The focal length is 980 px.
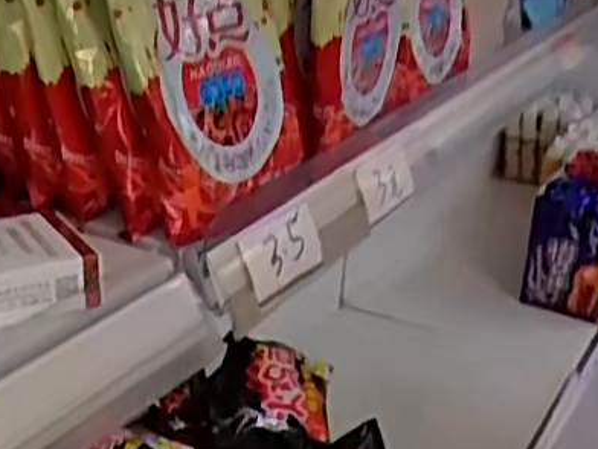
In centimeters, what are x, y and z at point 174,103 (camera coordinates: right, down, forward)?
(-5.6, -5.5, 43.7)

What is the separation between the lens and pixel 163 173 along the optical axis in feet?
1.441

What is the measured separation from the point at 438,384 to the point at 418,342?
0.330 feet

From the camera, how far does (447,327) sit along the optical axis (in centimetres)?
126.7

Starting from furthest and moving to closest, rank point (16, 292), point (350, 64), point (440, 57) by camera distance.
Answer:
point (440, 57) > point (350, 64) > point (16, 292)

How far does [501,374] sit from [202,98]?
99.3 centimetres

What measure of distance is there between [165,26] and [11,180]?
11.4 centimetres

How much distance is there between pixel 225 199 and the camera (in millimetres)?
476

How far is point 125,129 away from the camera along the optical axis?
442mm

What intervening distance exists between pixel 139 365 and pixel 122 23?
0.149 metres

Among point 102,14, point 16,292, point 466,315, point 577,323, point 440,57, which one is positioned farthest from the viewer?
point 577,323

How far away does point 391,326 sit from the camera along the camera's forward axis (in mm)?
1336

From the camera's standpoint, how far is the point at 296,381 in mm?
967

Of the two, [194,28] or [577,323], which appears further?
[577,323]

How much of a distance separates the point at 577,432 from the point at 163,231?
89.3 cm

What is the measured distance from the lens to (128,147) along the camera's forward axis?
443mm

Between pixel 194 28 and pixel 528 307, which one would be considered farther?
pixel 528 307

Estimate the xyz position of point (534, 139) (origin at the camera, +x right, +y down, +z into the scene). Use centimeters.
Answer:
(41.4, -14.9, 175.1)

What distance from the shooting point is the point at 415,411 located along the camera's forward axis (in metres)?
1.490

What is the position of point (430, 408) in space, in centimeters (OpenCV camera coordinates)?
(19.7, 27.6, 148.8)

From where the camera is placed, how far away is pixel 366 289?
133.8 centimetres

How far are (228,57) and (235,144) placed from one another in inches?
1.70

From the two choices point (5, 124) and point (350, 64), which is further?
point (350, 64)
